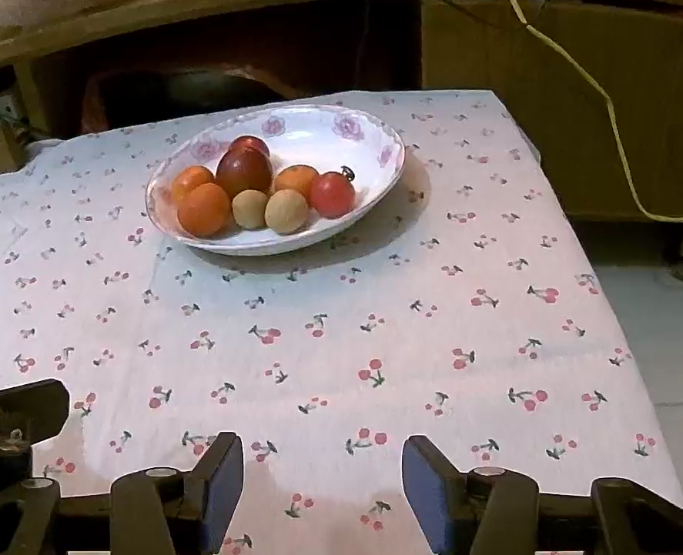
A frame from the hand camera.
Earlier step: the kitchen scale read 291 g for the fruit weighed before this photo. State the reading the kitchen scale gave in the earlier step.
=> 291 g
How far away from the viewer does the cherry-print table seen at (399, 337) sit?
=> The photo places the cherry-print table seen at (399, 337) at a depth of 30.0 cm.
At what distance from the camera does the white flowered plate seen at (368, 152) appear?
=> From the lens, the white flowered plate seen at (368, 152) is about 41.5 cm away.
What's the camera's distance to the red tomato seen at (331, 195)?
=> Looking through the camera, the red tomato seen at (331, 195) is about 36.2 cm away.
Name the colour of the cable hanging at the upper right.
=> Yellow
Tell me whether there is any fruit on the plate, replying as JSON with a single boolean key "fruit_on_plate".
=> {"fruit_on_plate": true}
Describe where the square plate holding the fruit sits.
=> The plate is oval, not square; it's on the tablecloth.
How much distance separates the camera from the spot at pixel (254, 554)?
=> The photo places the spot at pixel (254, 554) at a depth of 21.6 cm.
